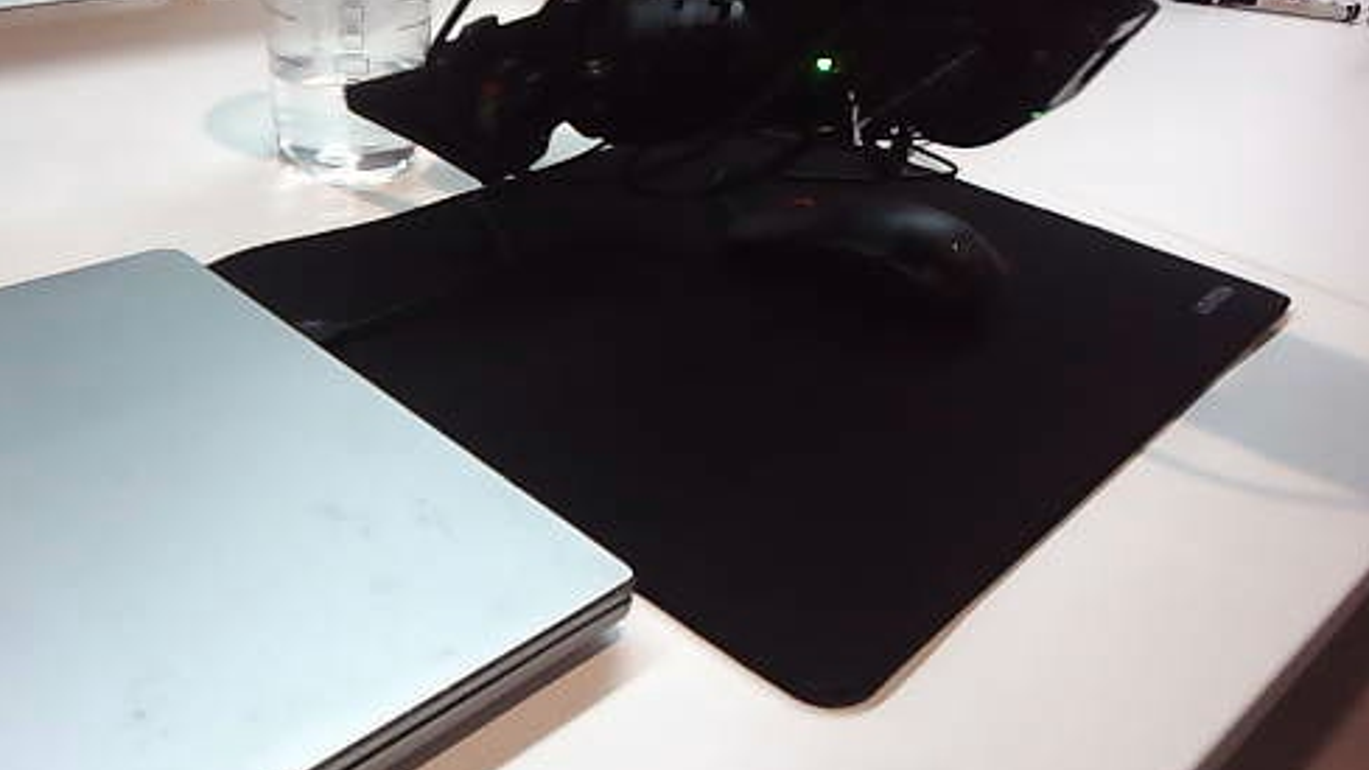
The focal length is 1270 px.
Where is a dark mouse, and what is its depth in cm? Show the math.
Position in the image: (877, 245)
Edges: (734, 216), (1002, 272)
Size in the image = √((1002 - 734)² + (272 - 216)²) = 274 px
Real size ≈ 11.0 cm
Distance = focal length · real size / size in the image = 1270 · 11.0 / 274 = 51.0 cm
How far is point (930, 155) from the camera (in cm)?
66.4
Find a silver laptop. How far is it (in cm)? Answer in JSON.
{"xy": [12, 603], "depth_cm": 29.3}
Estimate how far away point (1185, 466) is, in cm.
42.5
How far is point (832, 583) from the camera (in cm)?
35.3
